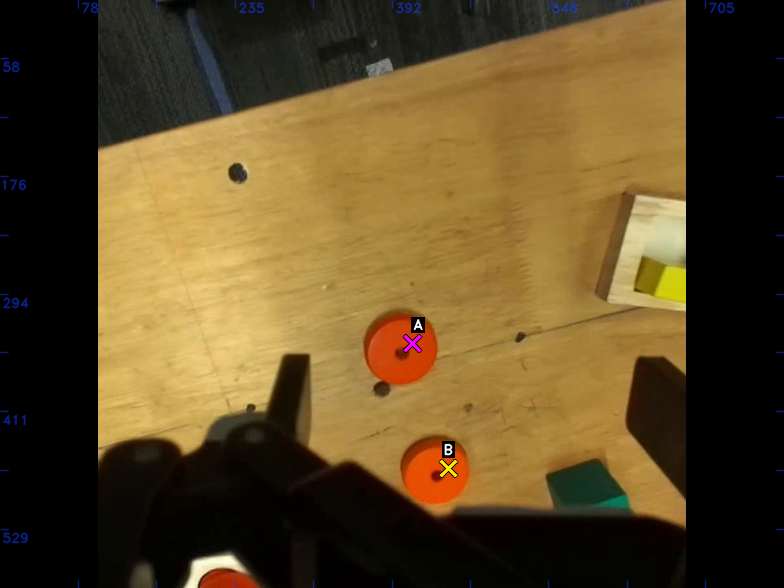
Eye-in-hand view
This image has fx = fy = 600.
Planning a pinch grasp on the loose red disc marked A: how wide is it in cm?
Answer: 3.7 centimeters
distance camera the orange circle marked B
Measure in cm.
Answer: 32.5 centimeters
